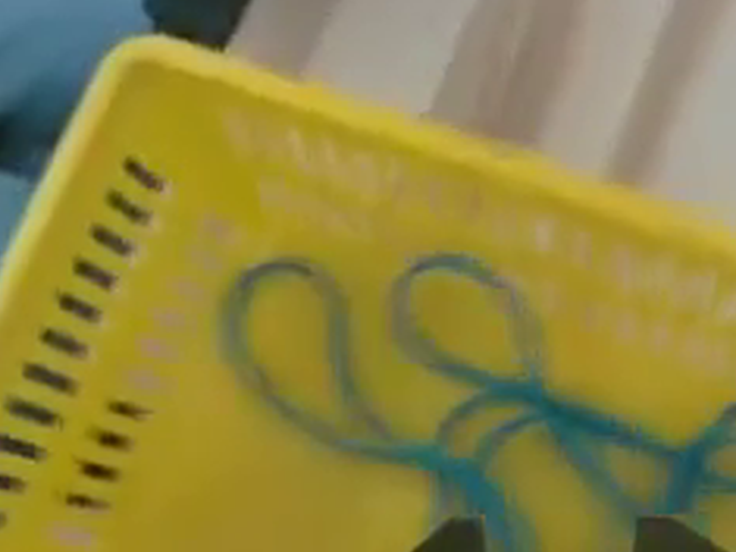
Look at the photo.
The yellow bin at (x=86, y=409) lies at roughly 20.4cm from the camera.
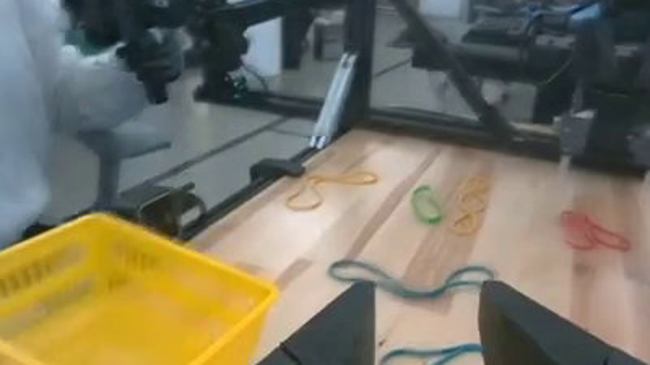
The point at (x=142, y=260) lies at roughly 34.6cm from the camera.
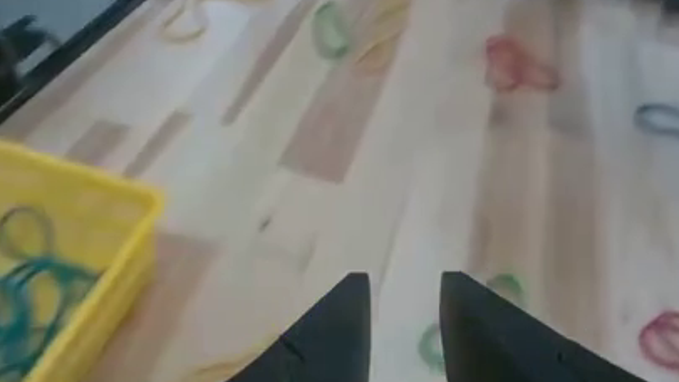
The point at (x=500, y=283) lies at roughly 31.4cm from the camera.
